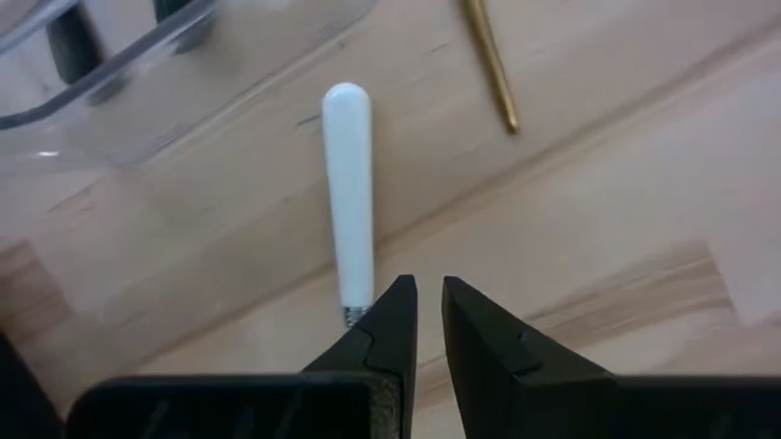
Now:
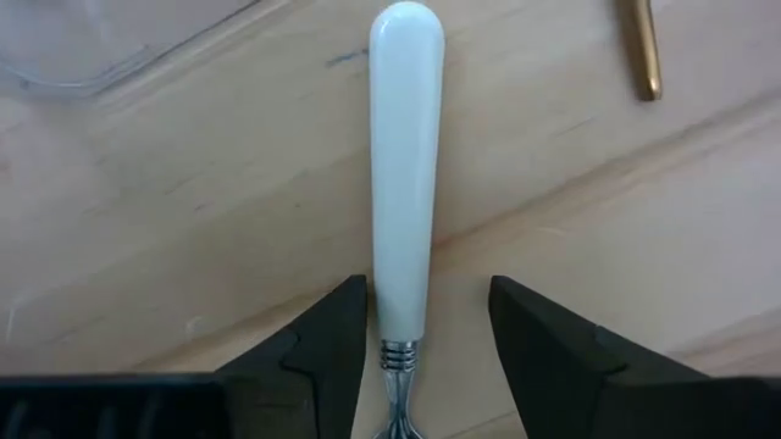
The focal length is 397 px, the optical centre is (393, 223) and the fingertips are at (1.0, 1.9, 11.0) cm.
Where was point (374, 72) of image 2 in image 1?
[325, 131]
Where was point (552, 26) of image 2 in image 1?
[443, 89]
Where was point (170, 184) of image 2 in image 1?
[198, 211]
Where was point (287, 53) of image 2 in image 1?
[269, 120]
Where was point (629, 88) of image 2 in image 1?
[500, 125]
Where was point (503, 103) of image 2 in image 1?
[415, 141]
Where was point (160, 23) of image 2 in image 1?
[186, 108]
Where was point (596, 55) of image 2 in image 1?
[473, 105]
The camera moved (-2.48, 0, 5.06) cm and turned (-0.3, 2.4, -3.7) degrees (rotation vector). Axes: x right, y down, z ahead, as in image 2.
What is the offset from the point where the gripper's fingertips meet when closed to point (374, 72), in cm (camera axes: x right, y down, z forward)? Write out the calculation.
Match in image 1: (325, 131)
Lens distortion: small
Corrected for the turn = (325, 131) rotated by (0.3, -2.4, 3.7) degrees = (314, 123)
Shift in x = 314 − 374 = -60 px
Pixels from centre = 314 − 393 = -79 px
Depth = (focal length × move right − pixels from centre × move ahead) / shift = (397 × (-2.48) − (-79) × 5.06) / (-60) = (-984.56 − (-399.74)) / (-60) = -584.82 / (-60) = 9.7 cm
Right of the camera = (x − centre x) × depth / focal length = (374 − 393) × 9.7 / 397 = -0.5 cm
Down from the camera = (y − centre y) × depth / focal length = (72 − 223) × 9.7 / 397 = -3.7 cm
Offset = (right, down, depth) − fingertips = (-0.5, -3.7, 9.7) − (1.0, 1.9, 11.0) = (-1.5, -5.6, -1.3) cm
Would the fingertips close on that exact spot? no
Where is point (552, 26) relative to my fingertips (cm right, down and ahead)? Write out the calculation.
Match in image 1: (443, 89)
Lens distortion: small
Corrected for the turn = (443, 89) rotated by (0.3, -2.4, 3.7) degrees = (435, 90)
Shift in x = 435 − 552 = -117 px
Pixels from centre = 435 − 393 = 42 px
Depth = (focal length × move right − pixels from centre × move ahead) / shift = (397 × (-2.48) − 42 × 5.06) / (-117) = (-984.56 − 212.52) / (-117) = -1197.08 / (-117) = 10.2 cm
Right of the camera = (x − centre x) × depth / focal length = (552 − 393) × 10.2 / 397 = 4.1 cm
Down from the camera = (y − centre y) × depth / focal length = (26 − 223) × 10.2 / 397 = -5.1 cm
Offset = (right, down, depth) − fingertips = (4.1, -5.1, 10.2) − (1.0, 1.9, 11.0) = (3.1, -7.0, -0.8) cm
Would the fingertips close on that exact spot? no
